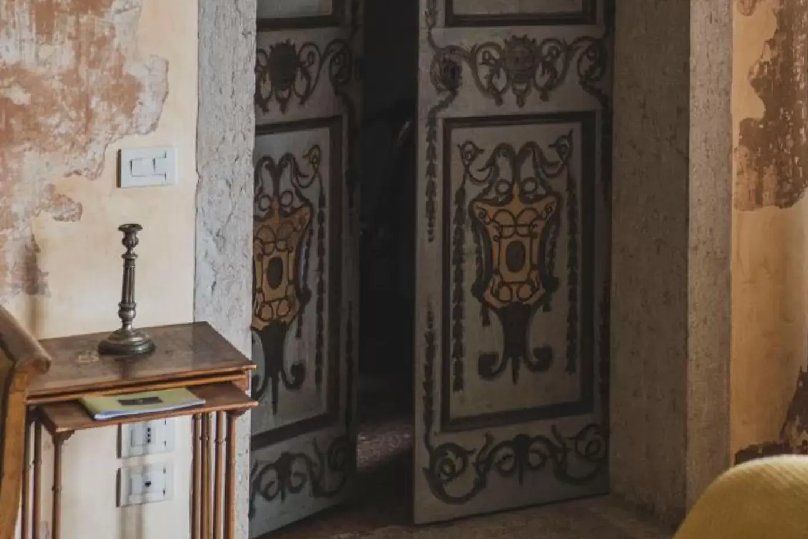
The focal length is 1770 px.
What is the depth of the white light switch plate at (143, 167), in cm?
377.7
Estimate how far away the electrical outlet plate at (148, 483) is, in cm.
385.9
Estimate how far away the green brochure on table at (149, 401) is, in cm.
339.8
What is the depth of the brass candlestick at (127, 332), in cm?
361.5
